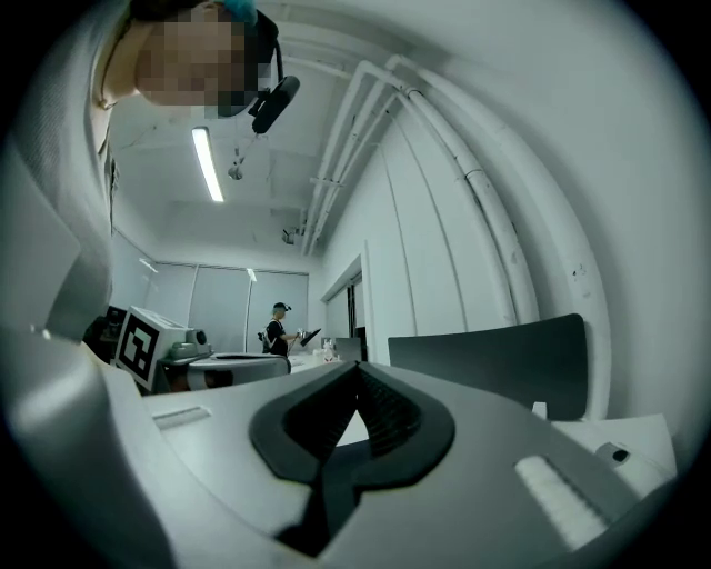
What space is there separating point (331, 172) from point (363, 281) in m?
1.503

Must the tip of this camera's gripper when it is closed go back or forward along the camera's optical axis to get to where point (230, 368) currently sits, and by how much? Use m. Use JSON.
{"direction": "forward", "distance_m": 0.021}

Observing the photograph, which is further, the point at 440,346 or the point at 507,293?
the point at 440,346

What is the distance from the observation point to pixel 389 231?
117.2 cm

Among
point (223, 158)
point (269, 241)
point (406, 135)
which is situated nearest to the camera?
point (406, 135)

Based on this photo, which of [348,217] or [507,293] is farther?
[348,217]

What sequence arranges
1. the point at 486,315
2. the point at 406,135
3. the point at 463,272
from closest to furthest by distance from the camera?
the point at 486,315 → the point at 463,272 → the point at 406,135

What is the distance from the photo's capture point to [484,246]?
457mm

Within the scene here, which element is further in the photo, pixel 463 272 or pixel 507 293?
pixel 463 272

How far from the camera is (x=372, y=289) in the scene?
1.356 meters

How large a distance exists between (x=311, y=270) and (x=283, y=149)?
7.639ft

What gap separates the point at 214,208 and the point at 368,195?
3774 millimetres

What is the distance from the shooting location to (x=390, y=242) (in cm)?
115.3

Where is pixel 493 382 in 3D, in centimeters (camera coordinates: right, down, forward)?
(38.0, 29.1, 35.8)

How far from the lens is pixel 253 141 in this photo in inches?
65.63

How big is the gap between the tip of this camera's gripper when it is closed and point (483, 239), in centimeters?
57.1

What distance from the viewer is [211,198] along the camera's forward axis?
262.6 cm

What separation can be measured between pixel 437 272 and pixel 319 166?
103.61 inches

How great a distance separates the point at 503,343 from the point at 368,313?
3.402 ft

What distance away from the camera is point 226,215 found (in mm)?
3043

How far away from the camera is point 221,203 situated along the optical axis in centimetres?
298.5

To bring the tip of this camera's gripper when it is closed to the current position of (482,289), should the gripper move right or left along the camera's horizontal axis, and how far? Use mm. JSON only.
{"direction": "right", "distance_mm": 463}

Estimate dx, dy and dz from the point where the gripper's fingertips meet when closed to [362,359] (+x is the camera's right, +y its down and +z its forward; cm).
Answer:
(2.7, 55.2, 111.3)

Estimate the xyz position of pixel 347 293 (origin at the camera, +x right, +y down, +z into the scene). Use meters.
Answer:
(-0.182, 0.184, 2.341)

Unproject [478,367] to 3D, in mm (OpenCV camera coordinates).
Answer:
(357, 262, 413)

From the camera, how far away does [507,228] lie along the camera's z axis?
415 mm

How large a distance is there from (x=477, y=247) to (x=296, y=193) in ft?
10.726
